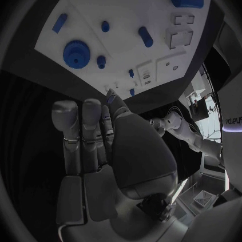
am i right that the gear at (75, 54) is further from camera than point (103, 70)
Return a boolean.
false
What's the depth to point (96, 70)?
192 mm
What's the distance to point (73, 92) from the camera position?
252 mm
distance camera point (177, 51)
157 mm
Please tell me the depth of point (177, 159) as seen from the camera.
1047 mm
